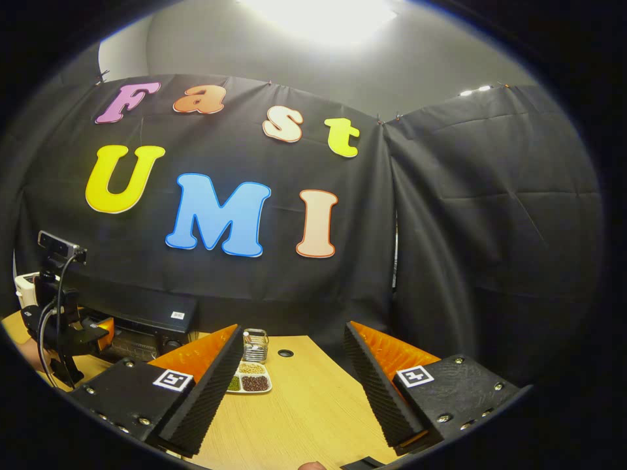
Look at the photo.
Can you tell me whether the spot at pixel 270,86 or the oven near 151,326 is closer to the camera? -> The oven near 151,326, I think.
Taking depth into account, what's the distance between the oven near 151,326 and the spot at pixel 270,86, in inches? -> It comes to 51 in.
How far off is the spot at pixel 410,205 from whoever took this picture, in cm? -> Roughly 90 cm.
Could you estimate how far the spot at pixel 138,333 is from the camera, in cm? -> About 27 cm from the camera.
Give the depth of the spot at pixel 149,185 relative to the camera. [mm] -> It's roughly 566 mm from the lens.
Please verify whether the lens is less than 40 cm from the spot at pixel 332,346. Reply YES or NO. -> NO
